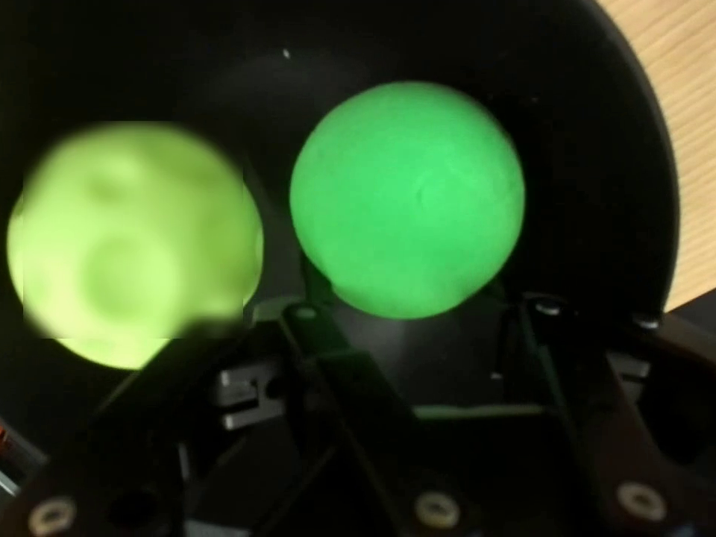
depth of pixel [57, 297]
approx. 111 mm
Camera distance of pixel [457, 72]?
approx. 141 mm
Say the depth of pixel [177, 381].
approx. 98 mm
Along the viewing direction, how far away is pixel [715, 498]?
approx. 76 mm
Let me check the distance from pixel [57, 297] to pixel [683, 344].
approx. 129 mm
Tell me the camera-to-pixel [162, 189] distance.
approx. 113 mm
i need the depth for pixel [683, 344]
approx. 115 mm
